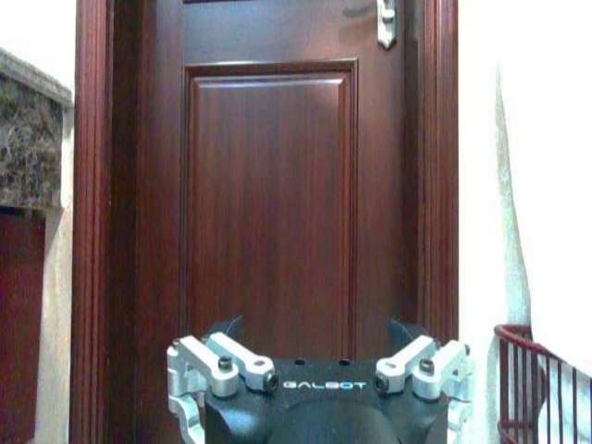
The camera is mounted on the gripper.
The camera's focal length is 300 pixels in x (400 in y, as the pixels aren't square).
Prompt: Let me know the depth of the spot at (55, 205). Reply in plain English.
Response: 64.9 cm from the camera.

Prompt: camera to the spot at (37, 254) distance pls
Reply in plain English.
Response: Somewhere near 64.4 cm.

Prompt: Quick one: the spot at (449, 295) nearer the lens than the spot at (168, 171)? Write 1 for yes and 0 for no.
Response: 1

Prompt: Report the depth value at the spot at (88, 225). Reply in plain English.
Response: 64.2 cm from the camera.

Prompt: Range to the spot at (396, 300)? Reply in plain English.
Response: It's about 70.9 cm away.

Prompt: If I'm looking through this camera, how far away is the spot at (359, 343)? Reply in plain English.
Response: That's 71.9 cm.

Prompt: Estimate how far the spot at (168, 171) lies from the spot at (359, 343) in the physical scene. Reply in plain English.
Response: Estimated: 56.9 cm.

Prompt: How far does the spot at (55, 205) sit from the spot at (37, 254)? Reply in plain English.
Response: 8.7 cm or so.

